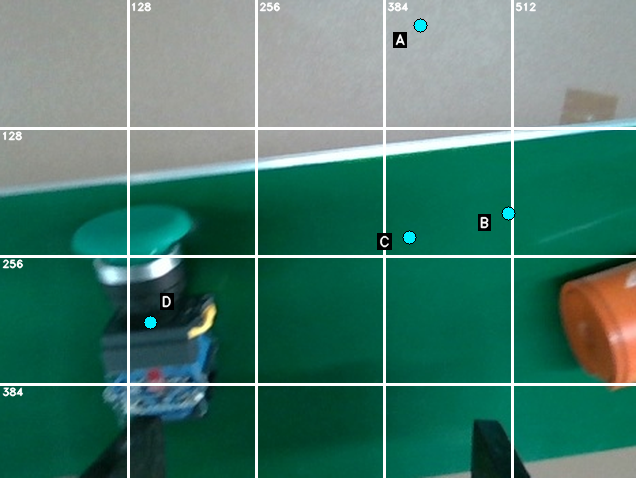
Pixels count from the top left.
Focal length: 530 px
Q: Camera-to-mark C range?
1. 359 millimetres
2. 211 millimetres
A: 2. 211 millimetres
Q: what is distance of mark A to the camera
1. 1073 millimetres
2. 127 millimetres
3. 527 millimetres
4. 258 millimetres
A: 4. 258 millimetres
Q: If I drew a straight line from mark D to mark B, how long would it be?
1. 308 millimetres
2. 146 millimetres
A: 2. 146 millimetres
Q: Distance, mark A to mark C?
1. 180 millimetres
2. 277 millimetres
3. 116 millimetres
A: 3. 116 millimetres
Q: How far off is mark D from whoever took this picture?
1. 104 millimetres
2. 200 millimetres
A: 2. 200 millimetres
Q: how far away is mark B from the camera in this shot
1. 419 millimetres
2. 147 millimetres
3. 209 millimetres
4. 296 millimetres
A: 3. 209 millimetres
